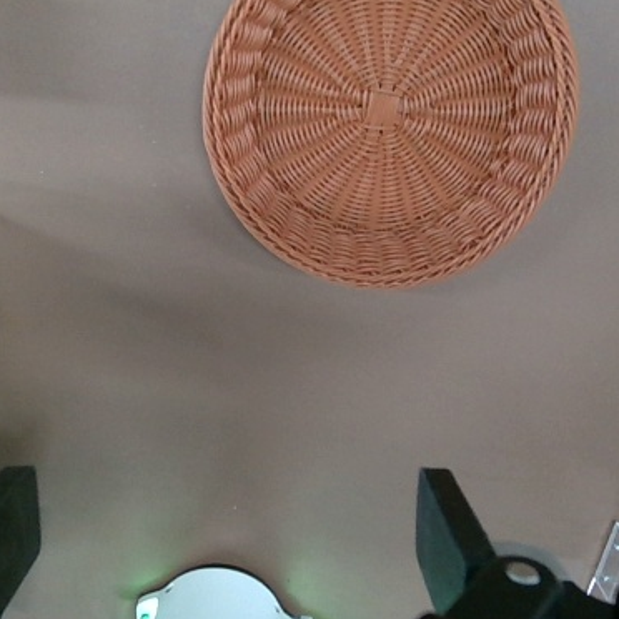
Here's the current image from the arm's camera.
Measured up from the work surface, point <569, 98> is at 0.056 m.
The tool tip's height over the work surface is 0.439 m.
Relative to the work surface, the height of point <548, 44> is 0.051 m.
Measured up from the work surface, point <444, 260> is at 0.048 m.
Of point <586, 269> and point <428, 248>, point <586, 269> is lower.
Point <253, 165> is 0.025 m above the work surface.
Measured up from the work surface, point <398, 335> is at 0.000 m.
